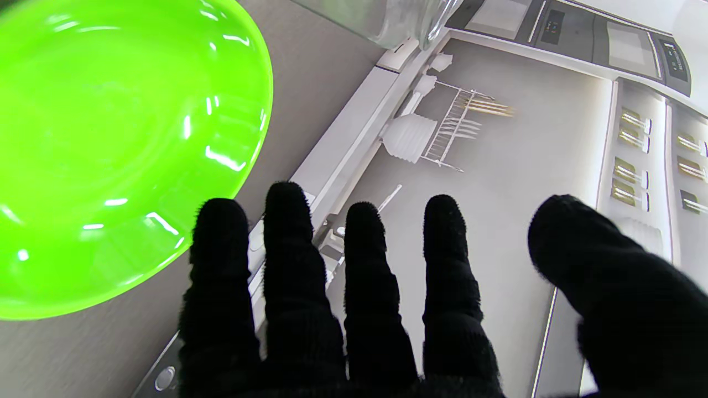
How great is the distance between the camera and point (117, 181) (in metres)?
0.193

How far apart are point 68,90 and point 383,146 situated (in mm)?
441

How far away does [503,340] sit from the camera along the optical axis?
0.394 meters

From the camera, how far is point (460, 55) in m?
0.664

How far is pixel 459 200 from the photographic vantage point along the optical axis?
492 millimetres

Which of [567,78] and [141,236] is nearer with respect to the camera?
[141,236]

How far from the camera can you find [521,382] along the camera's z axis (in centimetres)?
36.9

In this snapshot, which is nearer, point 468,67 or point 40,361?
point 40,361

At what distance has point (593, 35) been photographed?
72.7 centimetres

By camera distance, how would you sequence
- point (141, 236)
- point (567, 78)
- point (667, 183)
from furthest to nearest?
point (567, 78) > point (667, 183) > point (141, 236)

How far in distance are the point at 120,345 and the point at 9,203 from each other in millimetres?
242

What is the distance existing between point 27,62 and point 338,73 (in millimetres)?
403

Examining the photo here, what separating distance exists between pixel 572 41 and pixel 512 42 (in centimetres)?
15.1

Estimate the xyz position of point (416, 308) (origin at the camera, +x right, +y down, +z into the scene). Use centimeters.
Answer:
(7.6, 15.4, 41.4)

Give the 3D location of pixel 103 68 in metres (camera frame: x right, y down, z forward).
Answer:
(-0.134, -0.067, 0.155)

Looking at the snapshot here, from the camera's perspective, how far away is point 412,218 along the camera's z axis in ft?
1.573

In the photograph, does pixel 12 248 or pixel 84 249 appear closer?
pixel 12 248

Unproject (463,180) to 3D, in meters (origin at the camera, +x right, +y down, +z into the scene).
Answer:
(0.172, -0.026, 0.510)

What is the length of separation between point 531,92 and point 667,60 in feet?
1.263

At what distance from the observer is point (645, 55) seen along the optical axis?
68.9cm

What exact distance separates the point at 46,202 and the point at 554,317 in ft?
1.704

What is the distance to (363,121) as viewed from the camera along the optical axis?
57.0 cm

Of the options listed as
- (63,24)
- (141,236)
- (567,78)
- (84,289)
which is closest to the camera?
(63,24)
